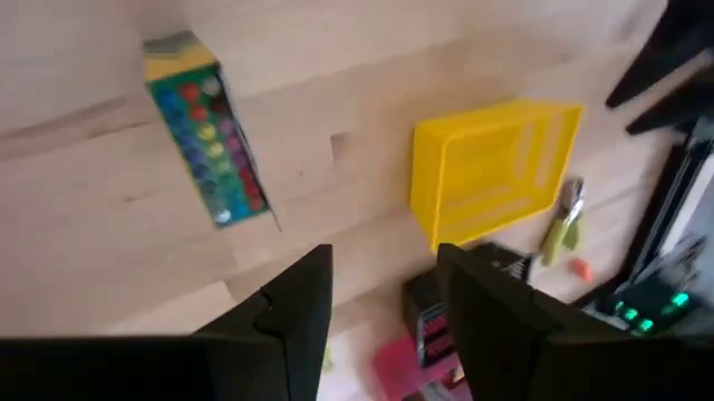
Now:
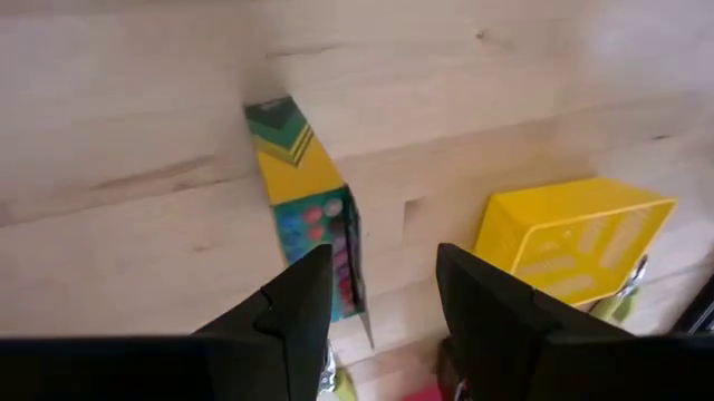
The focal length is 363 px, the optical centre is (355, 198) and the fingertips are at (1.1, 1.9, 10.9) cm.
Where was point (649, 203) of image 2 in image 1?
[557, 110]
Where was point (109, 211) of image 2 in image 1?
[25, 163]
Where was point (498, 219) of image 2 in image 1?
[424, 146]
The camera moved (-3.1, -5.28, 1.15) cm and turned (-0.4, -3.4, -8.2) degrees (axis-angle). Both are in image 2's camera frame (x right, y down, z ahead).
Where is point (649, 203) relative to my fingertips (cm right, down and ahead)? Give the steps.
Match in image 1: (557, 110)
Lens distortion: small
Without the rotation = (557, 110) rotated by (0.4, 3.4, 8.2) degrees = (598, 136)
Shift in y = 136 − 203 = -67 px
Pixels from centre = 136 − 198 = -62 px
Depth = (focal length × move down − pixels from centre × move ahead) / shift = (363 × (-5.28) − (-62) × 1.15) / (-67) = (-1916.64 − (-71.3)) / (-67) = -1845.34 / (-67) = 27.5 cm
Right of the camera ≈ 22.6 cm
Down from the camera ≈ 0.3 cm
Offset = (right, down, depth) − fingertips = (22.6, 0.3, 27.5) − (1.1, 1.9, 10.9) = (21.5, -1.6, 16.6) cm
Between the fingers? no
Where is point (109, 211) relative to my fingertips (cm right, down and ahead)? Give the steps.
Match in image 1: (25, 163)
Lens distortion: small
Without the rotation = (25, 163) rotated by (0.4, 3.4, 8.2) degrees = (70, 119)
Shift in y = 119 − 211 = -92 px
Pixels from centre = 119 − 198 = -79 px
Depth = (focal length × move down − pixels from centre × move ahead) / shift = (363 × (-5.28) − (-79) × 1.15) / (-92) = (-1916.64 − (-90.85)) / (-92) = -1825.79 / (-92) = 19.8 cm
Right of the camera = (x − centre x) × depth / focal length = (109 − 355) × 19.8 / 363 = -13.4 cm
Down from the camera = (y − centre y) × depth / focal length = (211 − 198) × 19.8 / 363 = 0.7 cm
Offset = (right, down, depth) − fingertips = (-13.4, 0.7, 19.8) − (1.1, 1.9, 10.9) = (-14.5, -1.2, 8.9) cm
Between the fingers? no
